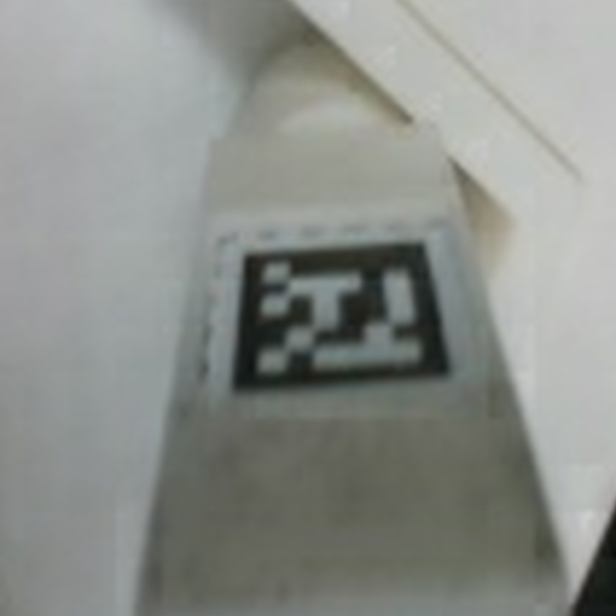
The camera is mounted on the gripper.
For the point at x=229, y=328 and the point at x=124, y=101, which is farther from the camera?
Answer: point at x=124, y=101
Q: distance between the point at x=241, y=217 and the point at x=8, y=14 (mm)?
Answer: 68
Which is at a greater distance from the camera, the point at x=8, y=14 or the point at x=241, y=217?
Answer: point at x=8, y=14
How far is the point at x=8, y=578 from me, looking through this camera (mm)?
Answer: 165
